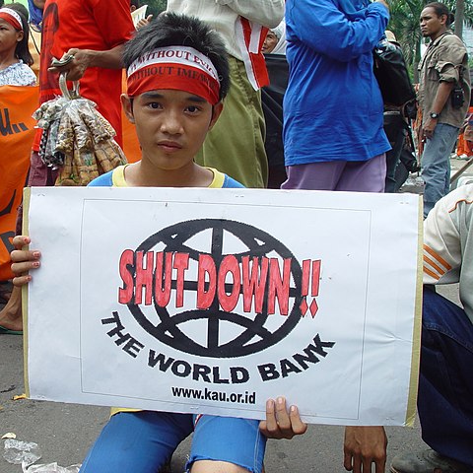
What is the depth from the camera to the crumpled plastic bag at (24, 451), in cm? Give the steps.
Edges: (3, 454), (41, 455)
Physical span parallel to the image plane ~ 13.5 cm
Span in pixels = sqrt((41 - 3)**2 + (455 - 454)**2) = 38 px
Focal length ~ 670 px
Depth = focal length * physical span / span in pixels = 670 * 13.5 / 38 = 238.0 cm
